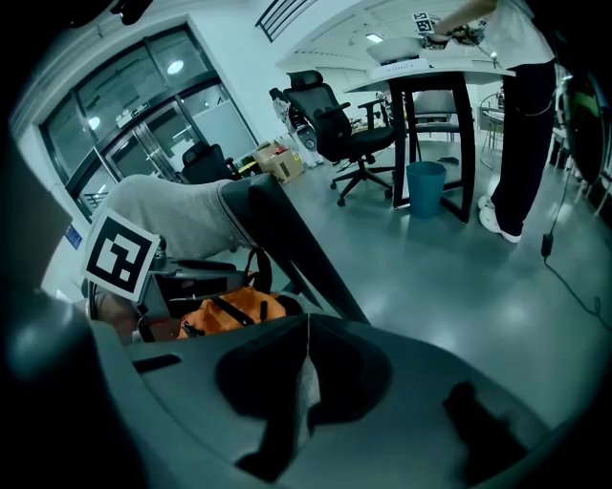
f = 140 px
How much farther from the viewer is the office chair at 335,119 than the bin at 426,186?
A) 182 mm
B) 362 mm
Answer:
A
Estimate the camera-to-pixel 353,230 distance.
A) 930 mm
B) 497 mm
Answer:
A
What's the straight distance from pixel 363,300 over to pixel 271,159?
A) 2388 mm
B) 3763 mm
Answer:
A
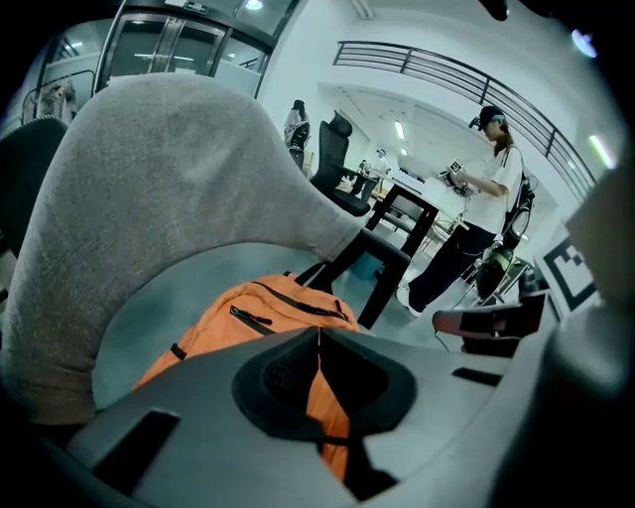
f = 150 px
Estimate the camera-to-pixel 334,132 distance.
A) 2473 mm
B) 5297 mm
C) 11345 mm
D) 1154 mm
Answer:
D
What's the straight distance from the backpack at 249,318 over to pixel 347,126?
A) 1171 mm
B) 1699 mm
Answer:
B
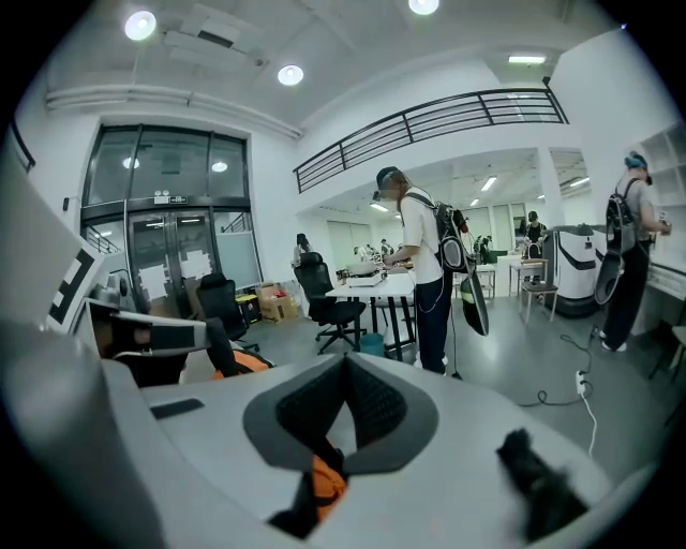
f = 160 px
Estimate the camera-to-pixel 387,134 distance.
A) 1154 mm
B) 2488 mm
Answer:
B
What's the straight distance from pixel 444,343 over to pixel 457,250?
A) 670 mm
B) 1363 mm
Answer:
A
